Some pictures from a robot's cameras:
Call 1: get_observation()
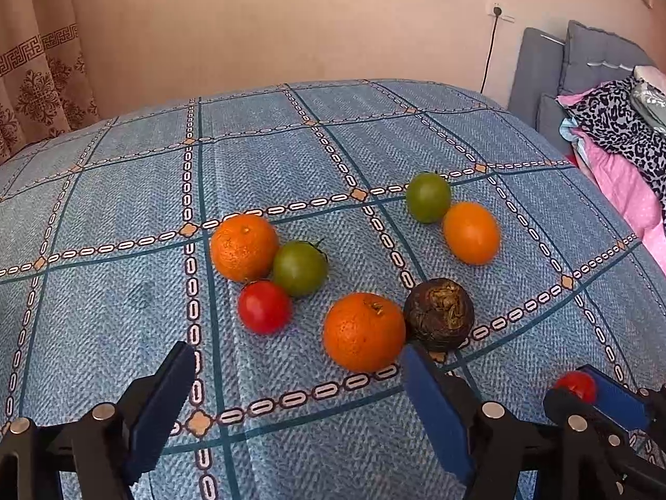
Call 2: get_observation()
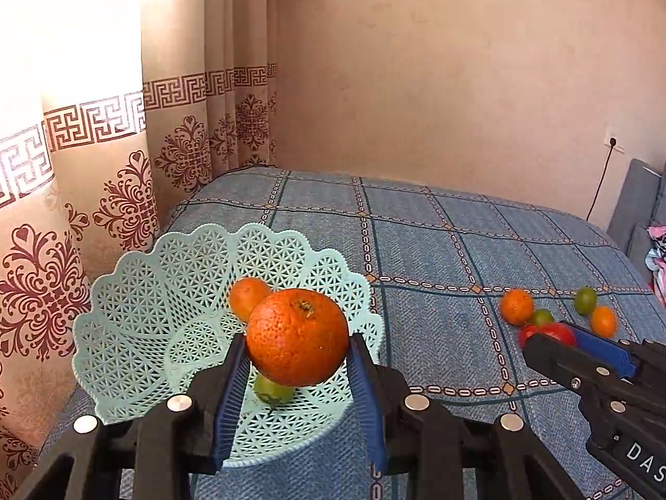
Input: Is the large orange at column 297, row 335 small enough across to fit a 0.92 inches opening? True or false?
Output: False
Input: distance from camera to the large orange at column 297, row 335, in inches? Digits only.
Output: 4.1
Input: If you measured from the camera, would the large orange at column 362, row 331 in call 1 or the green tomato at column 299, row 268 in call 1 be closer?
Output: large orange
